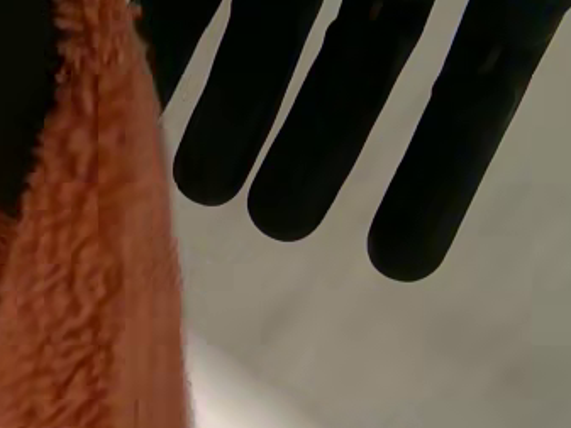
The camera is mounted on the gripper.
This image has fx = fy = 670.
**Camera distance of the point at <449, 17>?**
About 54.8 cm

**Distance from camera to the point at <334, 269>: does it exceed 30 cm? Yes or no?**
Yes

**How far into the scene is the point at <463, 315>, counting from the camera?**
About 54.8 cm

